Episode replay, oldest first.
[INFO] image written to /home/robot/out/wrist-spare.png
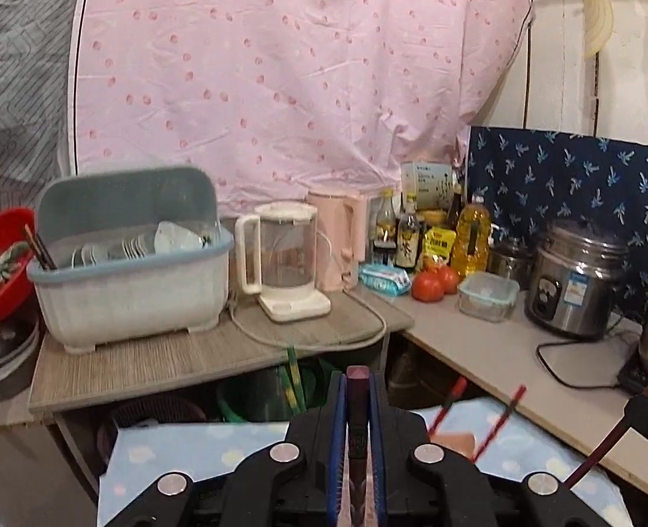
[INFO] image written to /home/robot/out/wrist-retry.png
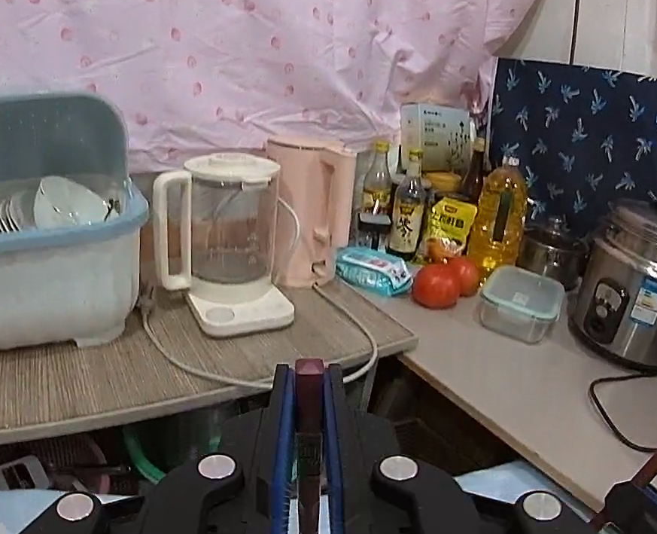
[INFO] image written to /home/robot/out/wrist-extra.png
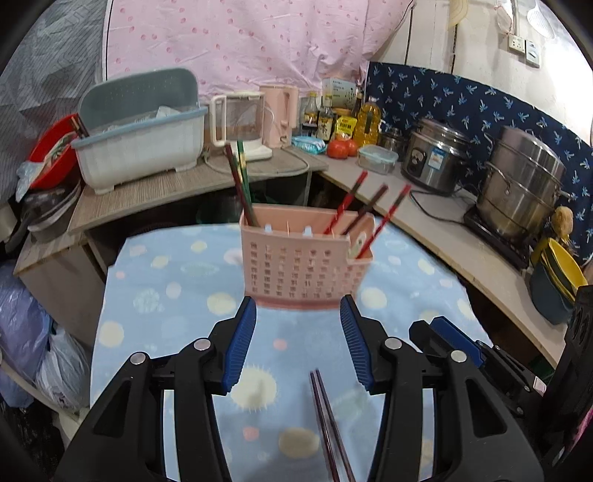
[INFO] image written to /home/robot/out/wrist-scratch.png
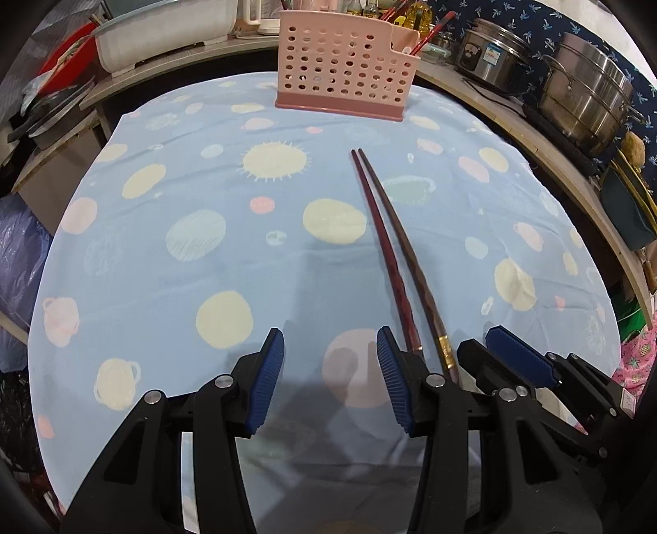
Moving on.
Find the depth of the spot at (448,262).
7.1 in.

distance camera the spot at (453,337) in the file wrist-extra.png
5.5 in.

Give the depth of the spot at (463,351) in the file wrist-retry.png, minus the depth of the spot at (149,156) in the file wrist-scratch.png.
19.9 in.

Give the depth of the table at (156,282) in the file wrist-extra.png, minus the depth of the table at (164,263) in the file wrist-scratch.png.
8.0 in.

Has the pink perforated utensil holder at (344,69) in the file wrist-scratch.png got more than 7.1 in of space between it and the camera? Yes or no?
Yes.

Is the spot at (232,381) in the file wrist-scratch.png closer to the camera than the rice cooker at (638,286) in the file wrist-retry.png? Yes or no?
Yes.

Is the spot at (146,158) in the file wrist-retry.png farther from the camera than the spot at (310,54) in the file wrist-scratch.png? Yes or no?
Yes.

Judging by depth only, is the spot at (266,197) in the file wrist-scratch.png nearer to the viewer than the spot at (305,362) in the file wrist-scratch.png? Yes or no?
No.

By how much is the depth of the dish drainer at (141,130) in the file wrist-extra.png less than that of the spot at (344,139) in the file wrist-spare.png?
23.7 in.

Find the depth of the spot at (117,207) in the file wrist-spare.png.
28.8 in.

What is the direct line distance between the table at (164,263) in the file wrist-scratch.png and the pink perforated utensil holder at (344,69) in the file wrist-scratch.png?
11.8 in.

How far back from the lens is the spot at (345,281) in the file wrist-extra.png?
13.2 in.

